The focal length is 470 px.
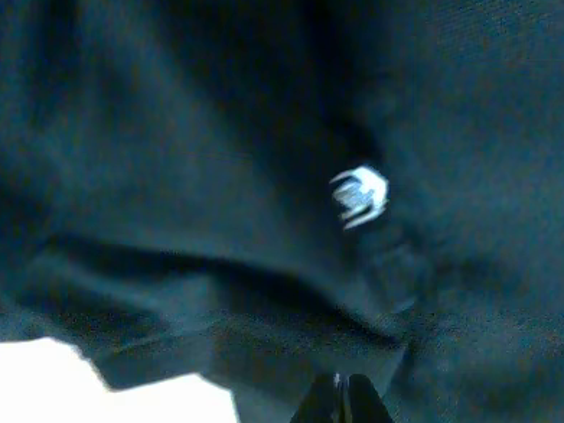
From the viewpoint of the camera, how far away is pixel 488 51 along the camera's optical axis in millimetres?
125

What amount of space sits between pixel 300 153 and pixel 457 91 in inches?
2.19

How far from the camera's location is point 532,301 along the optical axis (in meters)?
0.139

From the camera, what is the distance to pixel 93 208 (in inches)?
8.71

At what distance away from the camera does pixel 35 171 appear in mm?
233

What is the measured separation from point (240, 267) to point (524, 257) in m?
0.104

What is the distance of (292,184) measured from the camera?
164 mm

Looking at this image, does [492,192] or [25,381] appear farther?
[25,381]

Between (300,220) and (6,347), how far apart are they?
0.898 ft

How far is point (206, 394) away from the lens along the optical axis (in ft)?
0.817

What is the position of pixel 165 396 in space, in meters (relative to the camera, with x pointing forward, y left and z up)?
(0.269, 0.064, -0.104)

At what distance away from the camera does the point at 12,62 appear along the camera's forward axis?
215mm

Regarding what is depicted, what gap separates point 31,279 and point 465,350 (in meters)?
0.218

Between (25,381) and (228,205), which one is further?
(25,381)

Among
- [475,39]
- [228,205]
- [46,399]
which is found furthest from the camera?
[46,399]

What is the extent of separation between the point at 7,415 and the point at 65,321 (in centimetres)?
19.2

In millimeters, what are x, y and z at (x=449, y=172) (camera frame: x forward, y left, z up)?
(139, -52, 12)

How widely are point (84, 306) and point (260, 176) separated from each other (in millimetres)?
133

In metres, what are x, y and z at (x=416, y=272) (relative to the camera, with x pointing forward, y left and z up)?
(0.156, -0.046, -0.021)

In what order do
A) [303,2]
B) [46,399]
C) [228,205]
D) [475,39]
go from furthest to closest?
[46,399]
[228,205]
[303,2]
[475,39]

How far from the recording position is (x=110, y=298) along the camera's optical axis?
233mm

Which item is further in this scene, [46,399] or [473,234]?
[46,399]

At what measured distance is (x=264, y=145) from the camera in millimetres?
165
